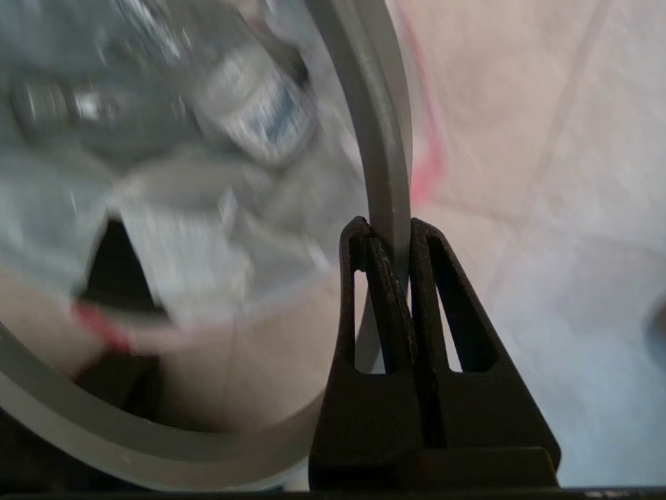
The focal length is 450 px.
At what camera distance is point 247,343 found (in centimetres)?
58.1

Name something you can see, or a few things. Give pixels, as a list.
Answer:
- ring (377, 125)

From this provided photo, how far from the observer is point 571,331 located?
0.553 meters

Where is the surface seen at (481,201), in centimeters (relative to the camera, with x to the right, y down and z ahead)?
(16.8, -5.6, 49.2)

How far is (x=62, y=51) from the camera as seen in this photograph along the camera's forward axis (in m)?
0.247

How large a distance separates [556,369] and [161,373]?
527mm

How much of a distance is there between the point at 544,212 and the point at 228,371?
444 mm

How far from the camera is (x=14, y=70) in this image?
0.786ft

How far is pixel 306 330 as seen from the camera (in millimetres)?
569

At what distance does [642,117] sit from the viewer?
445 millimetres

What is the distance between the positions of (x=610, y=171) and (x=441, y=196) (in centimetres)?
19.0

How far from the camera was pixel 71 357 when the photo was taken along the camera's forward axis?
1.945 feet

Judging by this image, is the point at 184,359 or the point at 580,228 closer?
the point at 580,228

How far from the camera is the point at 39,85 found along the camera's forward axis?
24.6 centimetres

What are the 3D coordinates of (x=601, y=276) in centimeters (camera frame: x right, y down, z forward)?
(33.0, 3.2, 52.0)

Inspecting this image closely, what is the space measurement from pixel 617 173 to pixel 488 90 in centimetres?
17.8

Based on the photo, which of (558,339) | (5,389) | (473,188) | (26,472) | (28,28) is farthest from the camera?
(558,339)

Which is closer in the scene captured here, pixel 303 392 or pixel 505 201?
pixel 505 201
